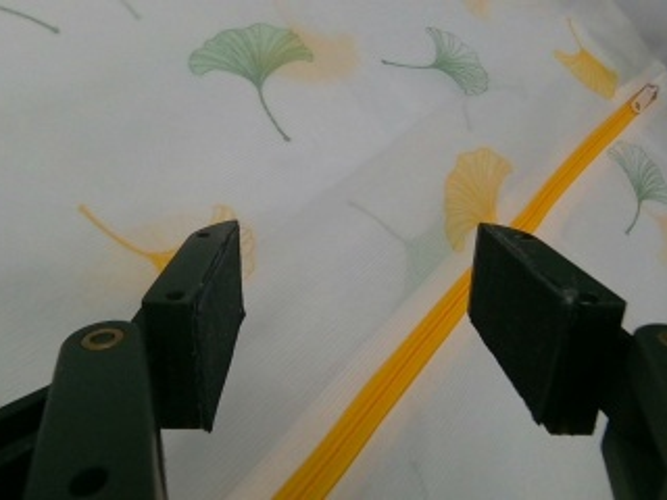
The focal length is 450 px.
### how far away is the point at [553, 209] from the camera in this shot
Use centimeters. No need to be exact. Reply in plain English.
The distance from the camera to the point at [553, 209] comes out to 23 centimeters.

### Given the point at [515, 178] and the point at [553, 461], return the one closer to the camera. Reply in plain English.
Between the point at [553, 461] and the point at [515, 178], the nearer to the camera turns out to be the point at [553, 461].

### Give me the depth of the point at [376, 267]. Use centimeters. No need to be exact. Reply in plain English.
The camera is separated from the point at [376, 267] by 18 centimeters.

